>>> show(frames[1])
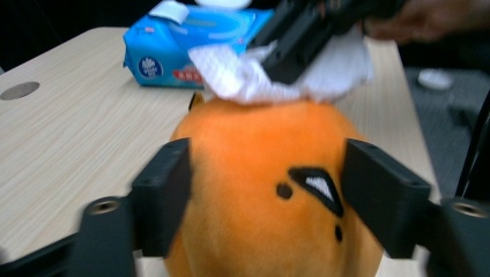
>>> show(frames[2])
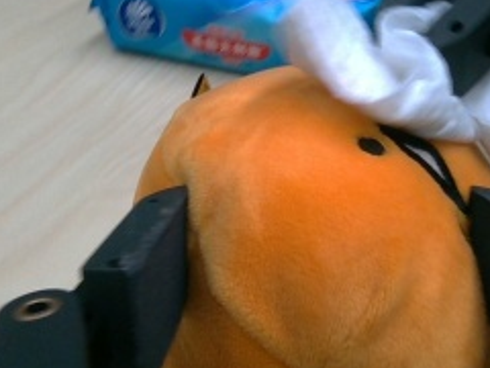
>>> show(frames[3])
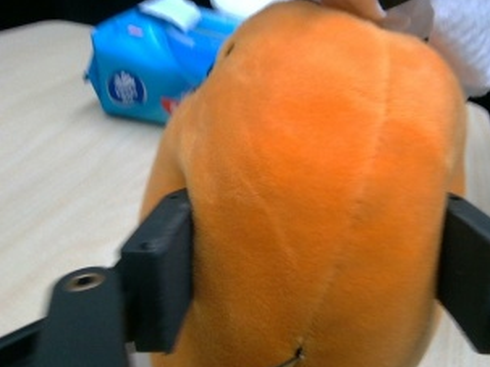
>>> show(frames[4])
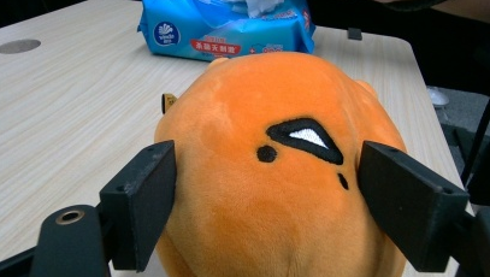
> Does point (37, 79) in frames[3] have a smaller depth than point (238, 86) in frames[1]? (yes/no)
No
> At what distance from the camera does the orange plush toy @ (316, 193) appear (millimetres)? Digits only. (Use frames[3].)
68
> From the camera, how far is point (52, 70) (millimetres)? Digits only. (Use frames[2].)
318
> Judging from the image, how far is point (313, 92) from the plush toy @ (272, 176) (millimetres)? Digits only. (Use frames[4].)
37
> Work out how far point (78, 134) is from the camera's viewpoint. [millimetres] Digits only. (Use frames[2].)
265
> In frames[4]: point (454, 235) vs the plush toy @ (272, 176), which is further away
plush toy @ (272, 176)
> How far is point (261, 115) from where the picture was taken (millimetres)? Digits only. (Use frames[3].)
74
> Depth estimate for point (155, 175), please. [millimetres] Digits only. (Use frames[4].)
73
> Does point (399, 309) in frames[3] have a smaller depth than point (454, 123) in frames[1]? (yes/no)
Yes
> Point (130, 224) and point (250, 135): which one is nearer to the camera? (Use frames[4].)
point (130, 224)
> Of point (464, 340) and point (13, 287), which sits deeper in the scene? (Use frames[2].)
point (13, 287)
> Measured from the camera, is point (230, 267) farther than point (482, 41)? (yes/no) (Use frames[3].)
No
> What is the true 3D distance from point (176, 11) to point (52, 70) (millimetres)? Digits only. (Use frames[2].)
97
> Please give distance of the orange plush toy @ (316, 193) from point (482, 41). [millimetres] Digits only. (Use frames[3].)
86
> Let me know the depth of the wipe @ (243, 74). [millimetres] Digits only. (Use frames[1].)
117
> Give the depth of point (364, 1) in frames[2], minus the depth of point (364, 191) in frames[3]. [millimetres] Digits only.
197
